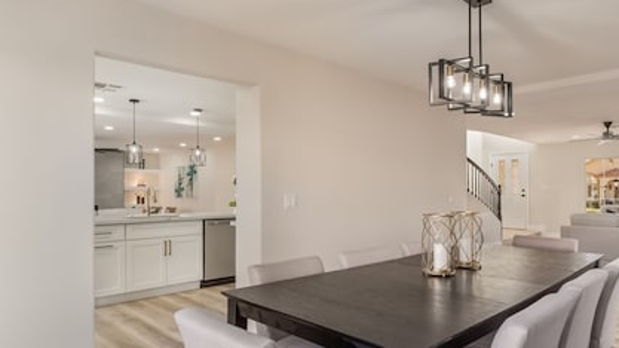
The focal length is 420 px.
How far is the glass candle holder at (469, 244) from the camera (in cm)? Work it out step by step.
Edge pixels: (469, 210), (471, 270)
Real size ≈ 35.2 cm
Size in pixels = sqrt((471 - 469)^2 + (270 - 210)^2) = 60 px
Depth = focal length * real size / size in pixels = 420 * 35.2 / 60 = 246.4 cm
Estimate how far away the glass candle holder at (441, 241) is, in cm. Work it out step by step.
Edge pixels: (439, 212), (439, 277)
Real size ≈ 35.6 cm
Size in pixels = 277 - 212 = 65 px
Depth = focal length * real size / size in pixels = 420 * 35.6 / 65 = 230.0 cm
